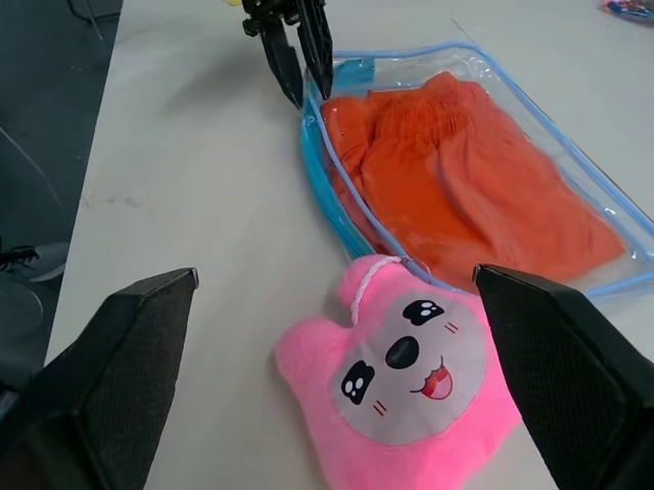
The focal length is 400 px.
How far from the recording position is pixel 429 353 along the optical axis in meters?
0.156

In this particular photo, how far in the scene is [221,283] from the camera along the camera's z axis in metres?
0.236

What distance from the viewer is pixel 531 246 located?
9.67 inches

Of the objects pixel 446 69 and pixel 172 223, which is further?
pixel 446 69

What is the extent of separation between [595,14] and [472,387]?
2.078ft

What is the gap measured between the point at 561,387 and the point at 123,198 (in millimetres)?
276

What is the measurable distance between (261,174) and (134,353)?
0.778ft

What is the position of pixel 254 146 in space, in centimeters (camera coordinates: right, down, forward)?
(-5.1, -7.7, 31.2)

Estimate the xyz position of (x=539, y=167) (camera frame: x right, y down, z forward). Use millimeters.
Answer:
(155, -56, 285)

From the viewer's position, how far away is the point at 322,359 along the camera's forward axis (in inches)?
6.89

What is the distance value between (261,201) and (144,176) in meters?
0.088

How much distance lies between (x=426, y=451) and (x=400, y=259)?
8.9 cm

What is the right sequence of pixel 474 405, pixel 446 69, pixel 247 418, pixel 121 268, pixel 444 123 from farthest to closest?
pixel 446 69, pixel 444 123, pixel 121 268, pixel 247 418, pixel 474 405

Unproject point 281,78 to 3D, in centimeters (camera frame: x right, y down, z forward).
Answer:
(-2.9, -12.4, 29.8)

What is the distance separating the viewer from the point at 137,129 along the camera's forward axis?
0.320m

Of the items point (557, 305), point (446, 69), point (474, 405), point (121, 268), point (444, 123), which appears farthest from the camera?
point (446, 69)

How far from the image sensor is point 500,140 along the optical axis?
295 millimetres

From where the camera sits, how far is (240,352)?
8.21 inches

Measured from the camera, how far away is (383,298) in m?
0.182

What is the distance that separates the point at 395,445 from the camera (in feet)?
0.473

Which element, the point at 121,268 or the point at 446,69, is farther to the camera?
the point at 446,69

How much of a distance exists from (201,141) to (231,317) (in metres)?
0.159

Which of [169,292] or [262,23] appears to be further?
[262,23]
